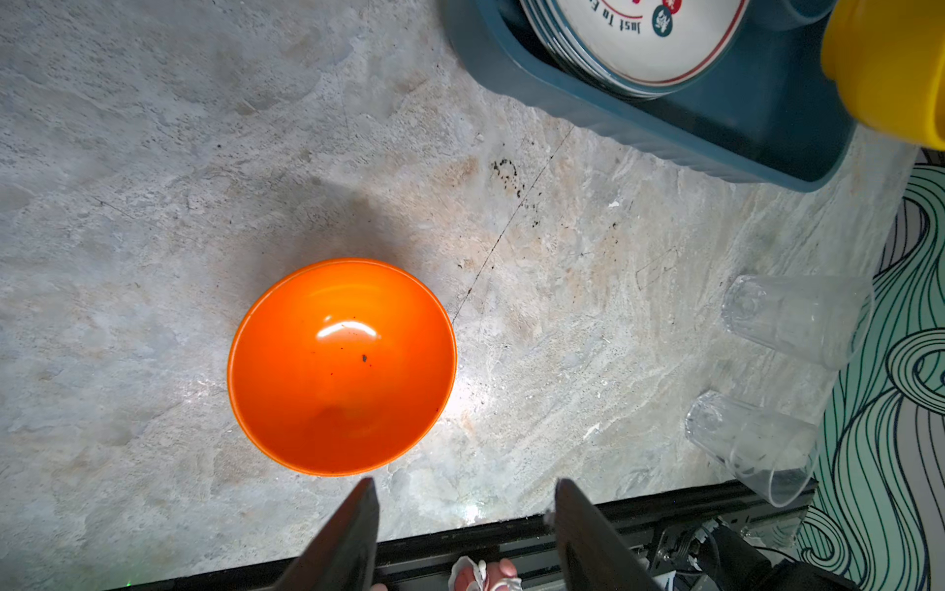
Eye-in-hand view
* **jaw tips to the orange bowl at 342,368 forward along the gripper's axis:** 5 inches
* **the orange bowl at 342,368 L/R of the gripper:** left
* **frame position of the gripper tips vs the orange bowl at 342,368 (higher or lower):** lower
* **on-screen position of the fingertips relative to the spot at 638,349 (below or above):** below
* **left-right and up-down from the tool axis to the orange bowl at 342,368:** 3 inches left, 2 inches down
